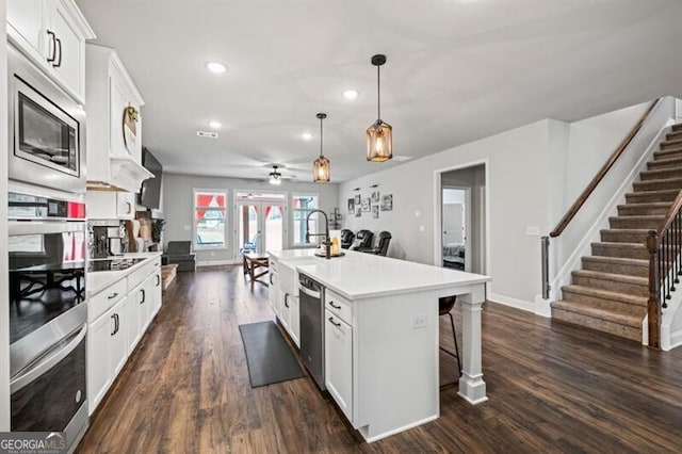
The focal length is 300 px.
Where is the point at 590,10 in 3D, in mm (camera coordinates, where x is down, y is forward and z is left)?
(-1379, 1901, -1589)

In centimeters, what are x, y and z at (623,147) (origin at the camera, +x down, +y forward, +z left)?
(-114, 431, -408)

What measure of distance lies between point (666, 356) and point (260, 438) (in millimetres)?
3462

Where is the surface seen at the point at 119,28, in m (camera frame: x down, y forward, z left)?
(-1.37, 2.06, 1.52)

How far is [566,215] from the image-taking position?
3.88 m

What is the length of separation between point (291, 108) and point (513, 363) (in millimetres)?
3406

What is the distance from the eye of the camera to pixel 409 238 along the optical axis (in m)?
6.51

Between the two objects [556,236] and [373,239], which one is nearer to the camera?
[556,236]

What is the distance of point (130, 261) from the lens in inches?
119

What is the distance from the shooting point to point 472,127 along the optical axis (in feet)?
13.6

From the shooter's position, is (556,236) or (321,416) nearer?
(321,416)

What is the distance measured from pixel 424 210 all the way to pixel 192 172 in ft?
19.5

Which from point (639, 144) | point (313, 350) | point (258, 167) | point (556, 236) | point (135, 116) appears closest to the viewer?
point (313, 350)

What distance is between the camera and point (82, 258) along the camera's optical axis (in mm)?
1577

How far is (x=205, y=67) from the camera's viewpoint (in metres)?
2.57

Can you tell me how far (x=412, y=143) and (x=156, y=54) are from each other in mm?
3725

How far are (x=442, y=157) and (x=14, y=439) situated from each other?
5749 millimetres

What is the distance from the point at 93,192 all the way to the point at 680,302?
19.1 feet

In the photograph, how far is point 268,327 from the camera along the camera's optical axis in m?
3.52

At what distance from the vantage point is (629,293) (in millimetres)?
3373

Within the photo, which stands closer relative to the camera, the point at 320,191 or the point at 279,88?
the point at 279,88

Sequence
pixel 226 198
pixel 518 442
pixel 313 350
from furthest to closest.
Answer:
1. pixel 226 198
2. pixel 313 350
3. pixel 518 442

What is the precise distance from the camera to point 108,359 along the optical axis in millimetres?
2066
